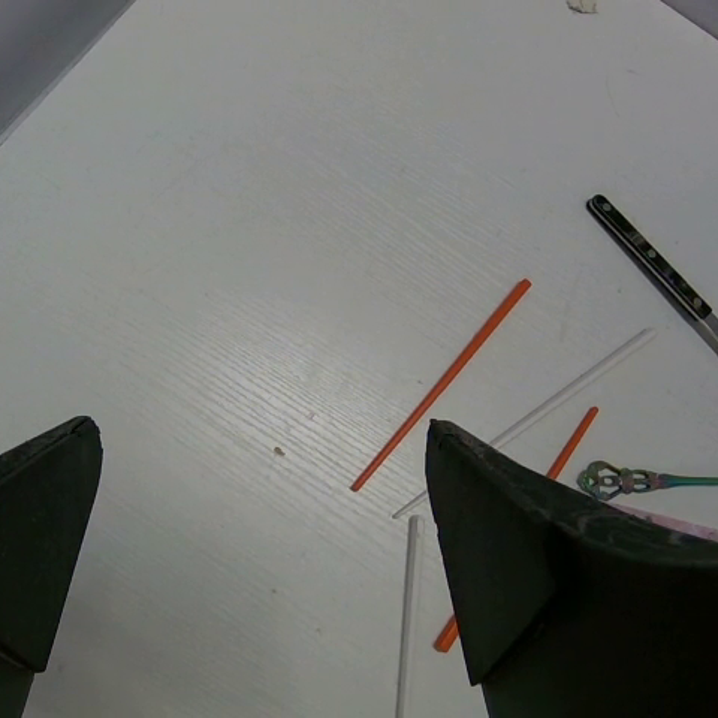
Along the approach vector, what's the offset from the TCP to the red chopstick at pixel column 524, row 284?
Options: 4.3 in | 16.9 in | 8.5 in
8.5 in
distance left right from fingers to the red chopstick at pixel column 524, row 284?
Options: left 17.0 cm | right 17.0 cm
right 17.0 cm
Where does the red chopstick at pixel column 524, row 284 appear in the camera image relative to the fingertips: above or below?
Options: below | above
above
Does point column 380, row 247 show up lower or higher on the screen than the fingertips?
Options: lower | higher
higher
